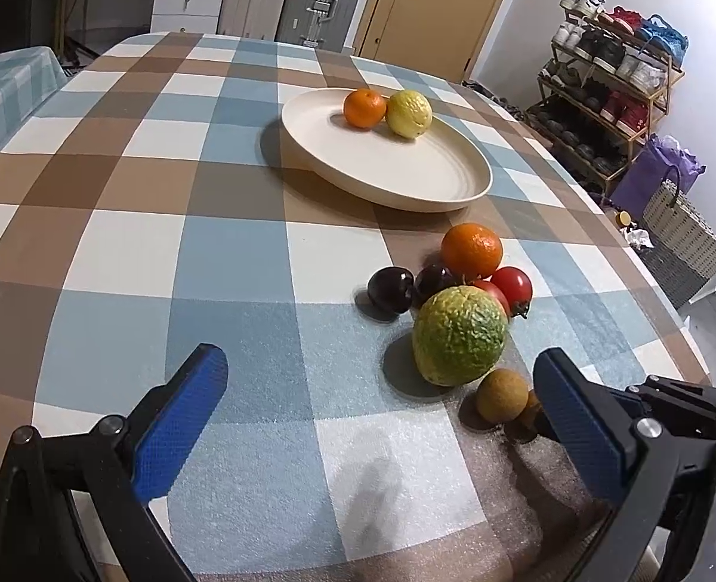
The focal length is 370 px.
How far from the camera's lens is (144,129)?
10.07 inches

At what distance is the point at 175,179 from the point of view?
228 mm

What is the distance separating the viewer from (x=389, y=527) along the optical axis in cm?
13.2

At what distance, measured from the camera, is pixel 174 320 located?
16.6 centimetres

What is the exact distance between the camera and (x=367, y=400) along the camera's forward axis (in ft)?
0.559

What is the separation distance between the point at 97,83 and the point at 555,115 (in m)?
1.966

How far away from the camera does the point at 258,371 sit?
0.538 ft

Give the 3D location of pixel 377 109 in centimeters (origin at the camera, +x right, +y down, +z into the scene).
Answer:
(1.8, -17.7, 32.9)

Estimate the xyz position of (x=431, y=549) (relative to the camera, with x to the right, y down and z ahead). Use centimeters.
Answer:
(2.9, 11.3, 12.7)

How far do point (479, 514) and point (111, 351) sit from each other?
185 millimetres

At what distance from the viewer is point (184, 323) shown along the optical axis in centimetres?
16.6

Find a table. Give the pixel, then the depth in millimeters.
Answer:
[120,236], 184 millimeters

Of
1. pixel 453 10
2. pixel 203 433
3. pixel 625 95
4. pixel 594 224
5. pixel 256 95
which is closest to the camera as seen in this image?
pixel 203 433

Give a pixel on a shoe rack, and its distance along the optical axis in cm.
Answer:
(606, 70), 113.0 cm

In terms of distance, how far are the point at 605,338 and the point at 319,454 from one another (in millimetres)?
239

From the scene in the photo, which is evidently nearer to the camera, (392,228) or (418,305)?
(418,305)

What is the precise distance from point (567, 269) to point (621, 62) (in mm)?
1579

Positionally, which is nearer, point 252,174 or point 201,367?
point 201,367

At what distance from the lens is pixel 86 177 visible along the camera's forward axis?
0.665ft
